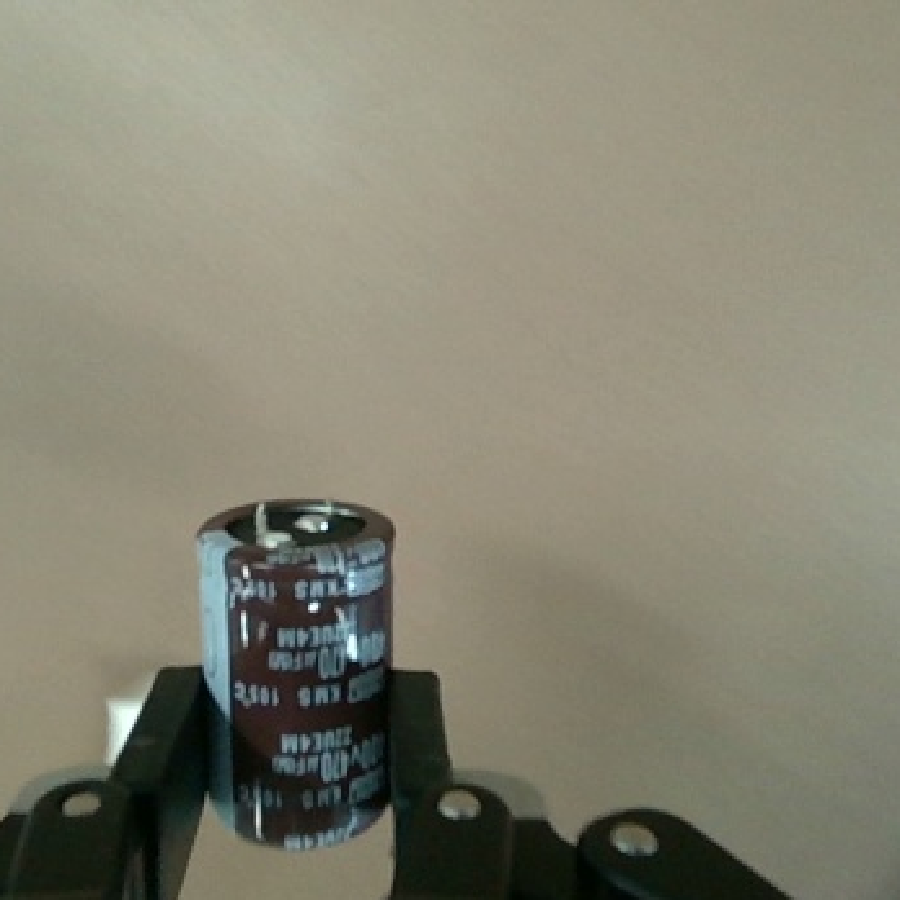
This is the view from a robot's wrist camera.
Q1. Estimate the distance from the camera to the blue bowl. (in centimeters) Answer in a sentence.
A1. This image doesn't seem to have a blue bowl in it.

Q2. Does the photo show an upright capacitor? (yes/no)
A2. yes

